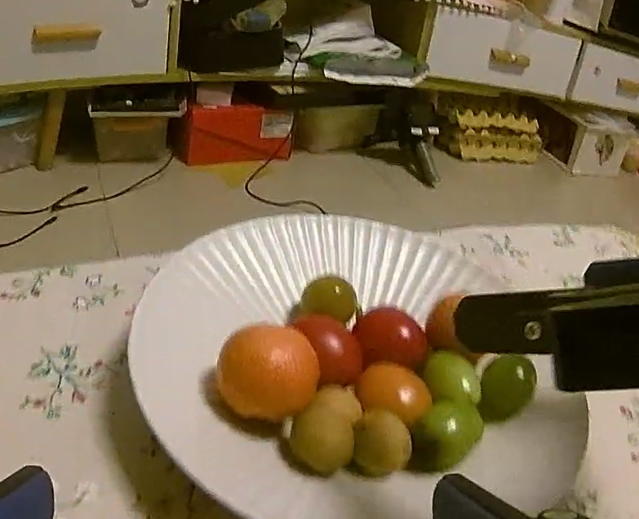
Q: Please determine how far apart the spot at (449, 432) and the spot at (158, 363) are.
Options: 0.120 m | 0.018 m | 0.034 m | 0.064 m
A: 0.120 m
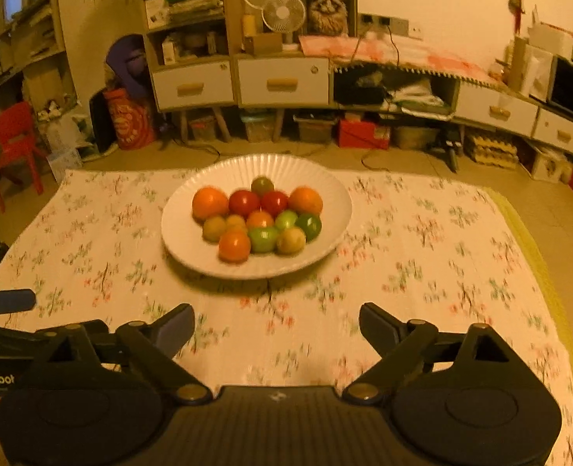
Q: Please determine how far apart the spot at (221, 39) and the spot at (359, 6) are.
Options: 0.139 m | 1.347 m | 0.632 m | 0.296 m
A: 0.632 m
